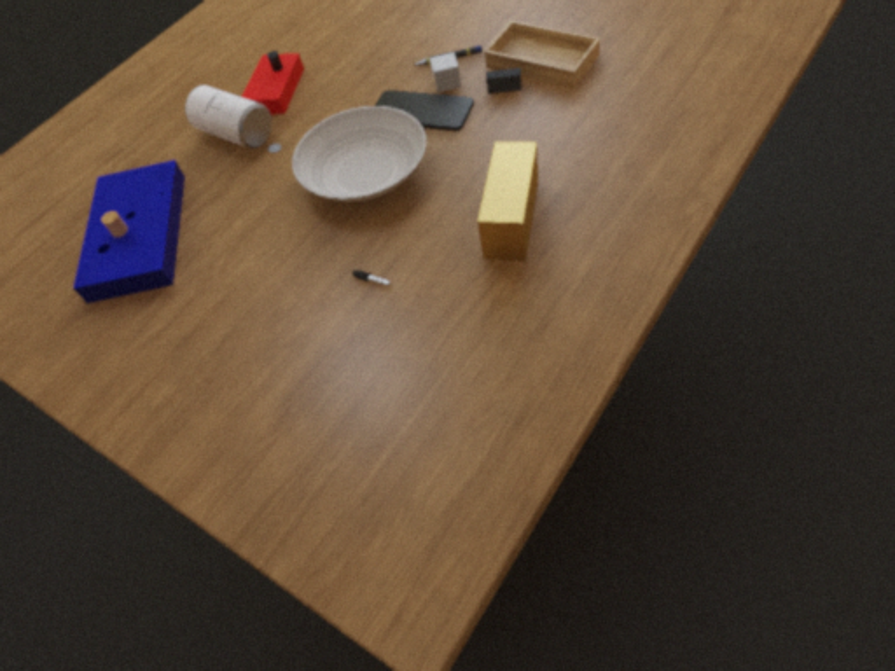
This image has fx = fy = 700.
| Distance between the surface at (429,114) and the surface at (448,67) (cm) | 8.0 centimetres |
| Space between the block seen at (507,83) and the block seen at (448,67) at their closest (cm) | 4.0 centimetres |
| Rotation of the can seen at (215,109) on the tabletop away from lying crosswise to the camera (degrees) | 33° |
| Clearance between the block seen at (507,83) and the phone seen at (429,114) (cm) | 2.5 centimetres |
